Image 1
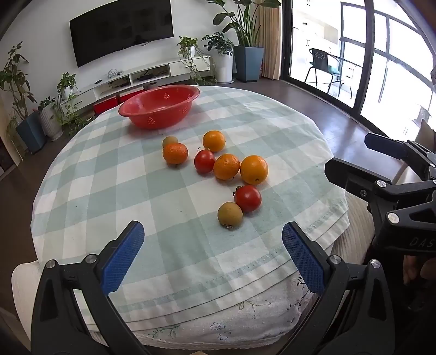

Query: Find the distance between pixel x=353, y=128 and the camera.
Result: about 1.31 meters
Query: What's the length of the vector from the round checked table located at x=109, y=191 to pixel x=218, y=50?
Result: about 2.25 meters
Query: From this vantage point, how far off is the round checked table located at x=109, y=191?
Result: about 0.23 meters
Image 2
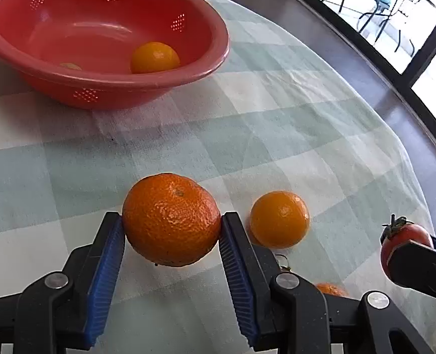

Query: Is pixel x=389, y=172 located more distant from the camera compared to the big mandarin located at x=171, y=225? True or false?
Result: true
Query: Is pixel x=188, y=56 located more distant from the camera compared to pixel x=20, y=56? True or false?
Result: true
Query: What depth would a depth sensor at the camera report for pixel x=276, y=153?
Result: about 0.25 meters
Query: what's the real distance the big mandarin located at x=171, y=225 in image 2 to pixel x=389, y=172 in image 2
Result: about 0.28 meters
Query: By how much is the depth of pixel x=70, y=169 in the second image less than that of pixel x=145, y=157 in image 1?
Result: 0.11 meters
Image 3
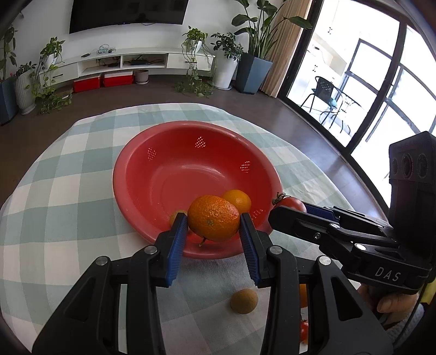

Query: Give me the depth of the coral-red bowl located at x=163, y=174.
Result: about 0.23 meters
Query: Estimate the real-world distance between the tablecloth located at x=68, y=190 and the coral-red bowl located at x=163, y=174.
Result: about 0.15 meters
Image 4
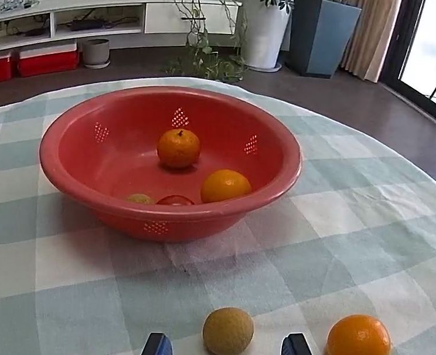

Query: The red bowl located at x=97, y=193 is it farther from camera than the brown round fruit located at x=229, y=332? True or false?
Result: true
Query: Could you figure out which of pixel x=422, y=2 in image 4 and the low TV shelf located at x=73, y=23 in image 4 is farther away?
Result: pixel x=422, y=2 in image 4
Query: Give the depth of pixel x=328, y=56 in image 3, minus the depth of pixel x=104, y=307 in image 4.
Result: 1.87 meters
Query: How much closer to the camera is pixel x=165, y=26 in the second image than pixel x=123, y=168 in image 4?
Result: 0.06 meters
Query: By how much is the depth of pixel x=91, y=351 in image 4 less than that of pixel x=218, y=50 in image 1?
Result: 1.57 meters
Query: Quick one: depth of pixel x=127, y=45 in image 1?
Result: about 1.46 meters
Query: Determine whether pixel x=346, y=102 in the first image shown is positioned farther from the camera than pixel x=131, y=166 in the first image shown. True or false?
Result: true
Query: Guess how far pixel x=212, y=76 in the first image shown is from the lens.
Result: about 2.02 meters
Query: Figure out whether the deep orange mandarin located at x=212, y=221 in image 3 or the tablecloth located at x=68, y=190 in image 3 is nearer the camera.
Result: the deep orange mandarin
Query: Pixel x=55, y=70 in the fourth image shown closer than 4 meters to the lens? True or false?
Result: true
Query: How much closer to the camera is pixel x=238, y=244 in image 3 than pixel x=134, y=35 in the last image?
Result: 2.01 meters
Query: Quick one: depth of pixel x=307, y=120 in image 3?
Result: about 2.06 meters
